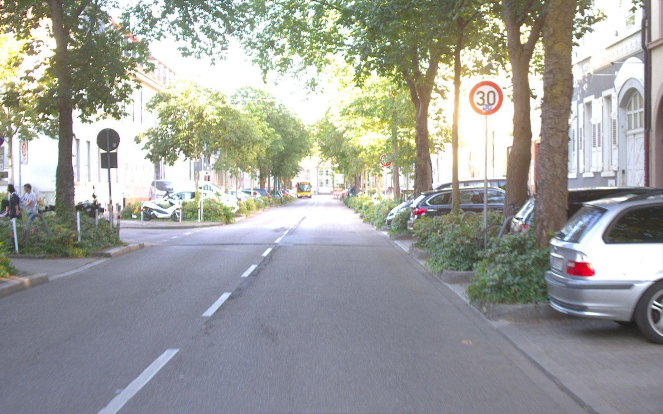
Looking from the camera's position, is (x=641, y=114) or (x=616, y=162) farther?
(x=616, y=162)

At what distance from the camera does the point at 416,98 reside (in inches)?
1688

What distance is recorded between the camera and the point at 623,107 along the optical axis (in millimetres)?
34770

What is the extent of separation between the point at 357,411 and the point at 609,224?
3.95m

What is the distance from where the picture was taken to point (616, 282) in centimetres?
1110

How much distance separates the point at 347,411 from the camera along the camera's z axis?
8.33m

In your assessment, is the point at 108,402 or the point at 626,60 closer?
the point at 108,402

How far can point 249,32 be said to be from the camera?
30.5 metres

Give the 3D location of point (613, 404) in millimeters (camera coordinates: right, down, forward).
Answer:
(2095, 1484, 8733)

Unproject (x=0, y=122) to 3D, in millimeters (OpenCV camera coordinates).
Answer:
(-13069, -3172, 46968)

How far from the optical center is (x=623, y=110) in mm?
34721

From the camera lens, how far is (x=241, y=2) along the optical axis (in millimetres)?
31260

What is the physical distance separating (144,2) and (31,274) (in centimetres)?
1233

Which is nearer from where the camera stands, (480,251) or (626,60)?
(480,251)

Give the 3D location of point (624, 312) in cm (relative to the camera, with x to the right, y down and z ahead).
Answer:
(277, 102, 1110)

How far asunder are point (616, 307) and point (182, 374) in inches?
162

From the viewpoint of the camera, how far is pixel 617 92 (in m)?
35.9

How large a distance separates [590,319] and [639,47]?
76.9ft

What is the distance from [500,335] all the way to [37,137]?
36198 millimetres

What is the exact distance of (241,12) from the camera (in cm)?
2853

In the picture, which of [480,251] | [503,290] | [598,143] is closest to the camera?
[503,290]

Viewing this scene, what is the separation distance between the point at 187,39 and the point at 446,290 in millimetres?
14687

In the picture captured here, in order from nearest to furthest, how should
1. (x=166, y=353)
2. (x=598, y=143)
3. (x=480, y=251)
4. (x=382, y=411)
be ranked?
(x=382, y=411) < (x=166, y=353) < (x=480, y=251) < (x=598, y=143)
